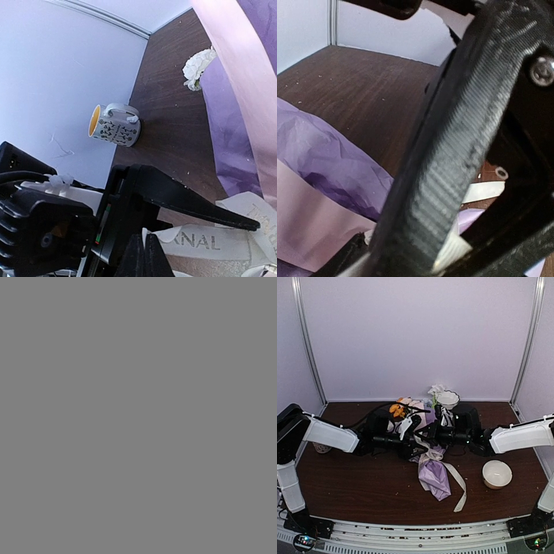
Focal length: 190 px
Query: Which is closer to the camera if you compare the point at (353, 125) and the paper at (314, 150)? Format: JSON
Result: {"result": "paper at (314, 150)"}
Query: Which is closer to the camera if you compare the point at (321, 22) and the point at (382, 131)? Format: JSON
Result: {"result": "point at (382, 131)"}
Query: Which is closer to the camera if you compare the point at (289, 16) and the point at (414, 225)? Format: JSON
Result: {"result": "point at (414, 225)"}
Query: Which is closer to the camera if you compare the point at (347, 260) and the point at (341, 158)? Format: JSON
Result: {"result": "point at (347, 260)"}
